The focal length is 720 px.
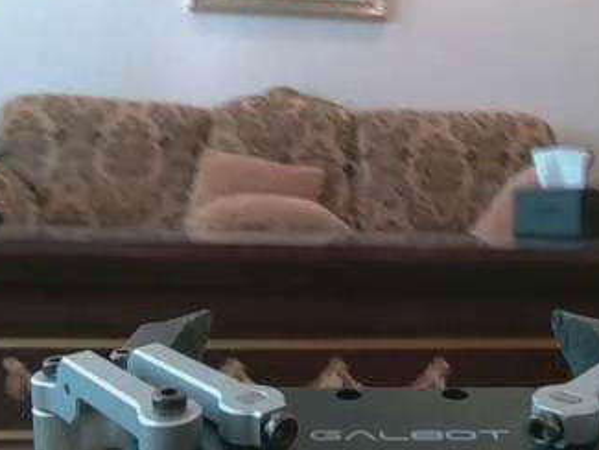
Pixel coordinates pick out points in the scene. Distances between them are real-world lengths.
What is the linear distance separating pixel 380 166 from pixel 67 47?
1.323 meters

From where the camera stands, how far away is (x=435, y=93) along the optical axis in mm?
2894

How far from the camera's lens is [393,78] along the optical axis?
288.8 cm

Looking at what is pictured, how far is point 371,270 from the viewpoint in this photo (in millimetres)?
739

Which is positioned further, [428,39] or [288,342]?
[428,39]

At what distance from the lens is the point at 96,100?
8.482 feet

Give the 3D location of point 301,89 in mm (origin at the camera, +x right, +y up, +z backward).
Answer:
(8, 546, -2874)

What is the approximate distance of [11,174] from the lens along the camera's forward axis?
2.503 meters

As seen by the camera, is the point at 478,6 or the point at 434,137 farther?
the point at 478,6

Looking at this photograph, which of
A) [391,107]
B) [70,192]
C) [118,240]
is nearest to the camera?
[118,240]

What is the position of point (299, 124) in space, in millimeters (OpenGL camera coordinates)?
(1, 365, -2596)

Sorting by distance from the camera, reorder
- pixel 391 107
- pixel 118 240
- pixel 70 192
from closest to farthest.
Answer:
pixel 118 240
pixel 70 192
pixel 391 107

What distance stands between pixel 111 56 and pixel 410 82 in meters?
1.193

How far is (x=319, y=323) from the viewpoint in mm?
758

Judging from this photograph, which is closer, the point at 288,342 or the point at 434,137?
the point at 288,342

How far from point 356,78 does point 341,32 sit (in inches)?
7.83

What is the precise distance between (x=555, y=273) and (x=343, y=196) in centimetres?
183.3

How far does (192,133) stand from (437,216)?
91.5 cm

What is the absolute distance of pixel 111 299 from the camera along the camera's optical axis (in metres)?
0.745

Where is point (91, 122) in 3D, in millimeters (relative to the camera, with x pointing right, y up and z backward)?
(-726, 361, -2550)

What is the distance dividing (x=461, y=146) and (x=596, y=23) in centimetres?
95.6

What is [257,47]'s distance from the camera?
286.7 cm

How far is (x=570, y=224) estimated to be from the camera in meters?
1.094
